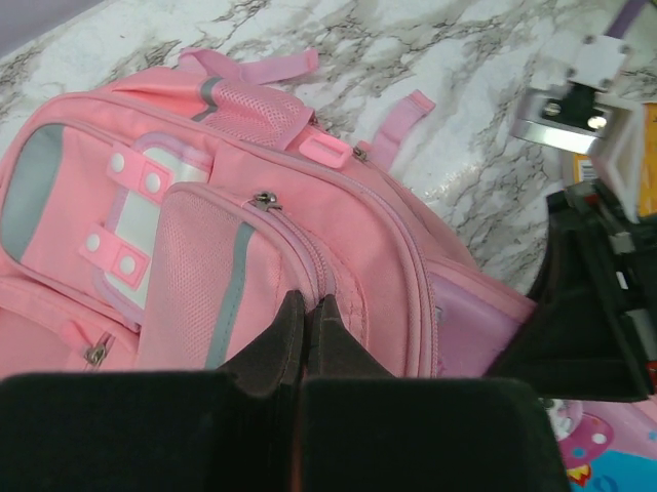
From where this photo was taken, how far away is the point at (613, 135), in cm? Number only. 18
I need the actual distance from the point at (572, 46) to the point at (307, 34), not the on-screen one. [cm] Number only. 28
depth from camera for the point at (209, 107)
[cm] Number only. 25
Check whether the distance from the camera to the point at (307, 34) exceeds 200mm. Yes.
